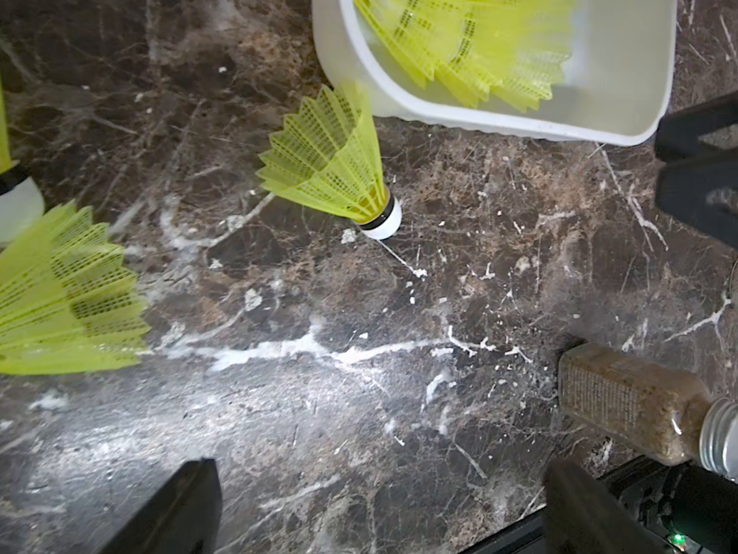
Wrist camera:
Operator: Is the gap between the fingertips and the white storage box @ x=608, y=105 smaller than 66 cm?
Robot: yep
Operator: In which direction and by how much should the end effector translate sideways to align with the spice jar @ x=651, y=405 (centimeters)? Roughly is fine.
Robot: Roughly 18 cm right for the spice jar @ x=651, y=405.
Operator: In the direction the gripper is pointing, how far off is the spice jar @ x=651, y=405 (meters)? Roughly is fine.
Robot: About 0.15 m, forward only.
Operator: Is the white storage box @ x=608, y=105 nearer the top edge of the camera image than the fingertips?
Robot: Yep.
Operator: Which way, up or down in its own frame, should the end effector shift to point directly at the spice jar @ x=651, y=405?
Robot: To aim directly at the spice jar @ x=651, y=405, the end effector must shift, in its own frame, down.
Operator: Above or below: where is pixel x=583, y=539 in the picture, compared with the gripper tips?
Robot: Pixel x=583, y=539 appears below the gripper tips in the picture.
